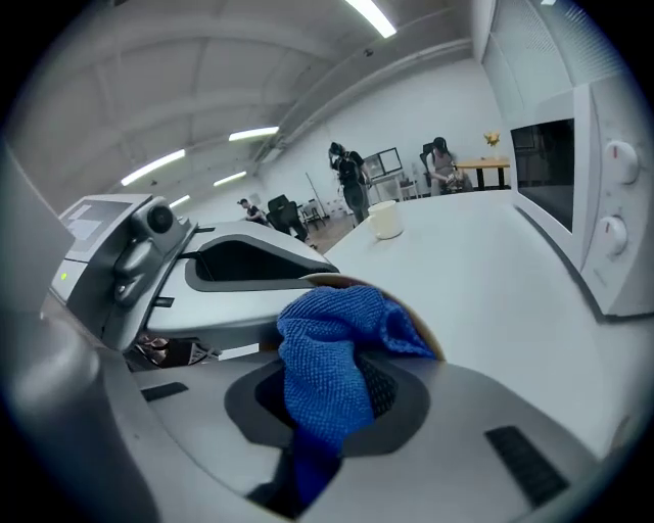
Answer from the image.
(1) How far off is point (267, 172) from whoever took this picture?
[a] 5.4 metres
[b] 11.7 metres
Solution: [a]
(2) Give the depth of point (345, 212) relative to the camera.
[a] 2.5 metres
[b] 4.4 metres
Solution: [b]
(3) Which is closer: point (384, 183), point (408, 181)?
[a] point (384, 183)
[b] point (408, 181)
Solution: [b]
